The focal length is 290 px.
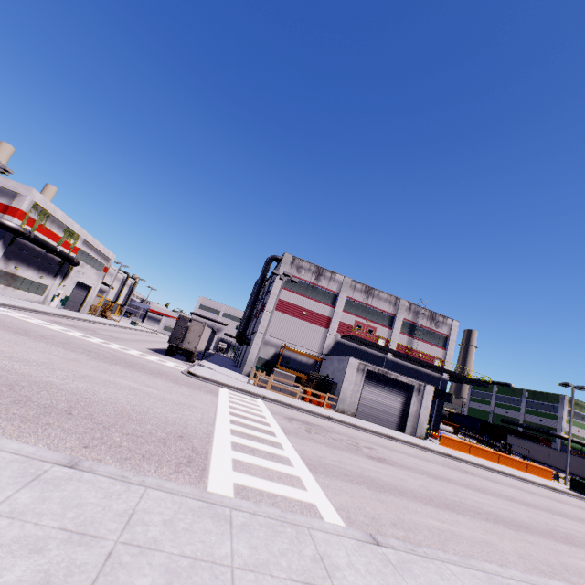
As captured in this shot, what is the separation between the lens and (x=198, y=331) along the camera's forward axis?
2795 cm

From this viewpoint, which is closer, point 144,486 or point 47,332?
point 144,486

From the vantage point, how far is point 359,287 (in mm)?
36875

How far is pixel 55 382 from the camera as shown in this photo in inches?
342

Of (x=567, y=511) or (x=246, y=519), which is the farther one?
(x=567, y=511)

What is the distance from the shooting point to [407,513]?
769cm

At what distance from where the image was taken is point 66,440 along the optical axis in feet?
18.1

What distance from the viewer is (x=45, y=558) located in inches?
105

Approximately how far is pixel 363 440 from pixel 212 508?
14.8 metres

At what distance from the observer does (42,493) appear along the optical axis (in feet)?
11.5

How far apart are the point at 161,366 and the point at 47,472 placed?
1630 cm

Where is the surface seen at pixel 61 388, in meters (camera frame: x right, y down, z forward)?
(-6.63, 2.74, 8.40)

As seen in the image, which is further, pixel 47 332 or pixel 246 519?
pixel 47 332

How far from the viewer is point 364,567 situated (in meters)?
4.19

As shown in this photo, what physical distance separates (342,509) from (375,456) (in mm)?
7988

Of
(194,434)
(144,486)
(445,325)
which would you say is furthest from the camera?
(445,325)

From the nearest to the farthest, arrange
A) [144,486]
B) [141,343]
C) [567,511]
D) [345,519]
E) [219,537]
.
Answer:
[219,537] → [144,486] → [345,519] → [567,511] → [141,343]

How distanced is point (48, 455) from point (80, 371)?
8.04 meters

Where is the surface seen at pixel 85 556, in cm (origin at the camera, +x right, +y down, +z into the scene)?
(-201, 256, 284)

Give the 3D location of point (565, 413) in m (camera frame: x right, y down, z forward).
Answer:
(56.67, 25.15, 60.75)

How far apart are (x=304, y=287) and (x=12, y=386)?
2951 centimetres

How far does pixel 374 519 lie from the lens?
661cm

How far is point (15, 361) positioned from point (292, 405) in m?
15.1
